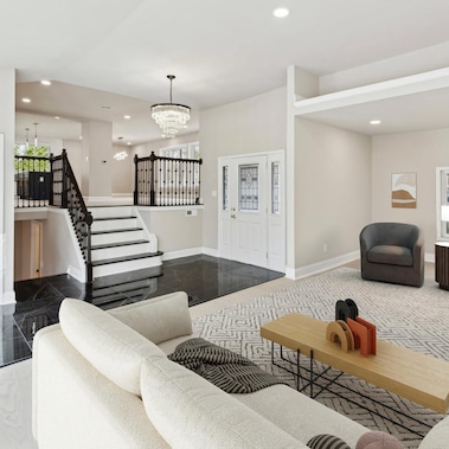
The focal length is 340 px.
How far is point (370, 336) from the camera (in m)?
2.162
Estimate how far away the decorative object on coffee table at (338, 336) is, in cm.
225.4
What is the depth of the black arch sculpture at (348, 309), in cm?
239.8
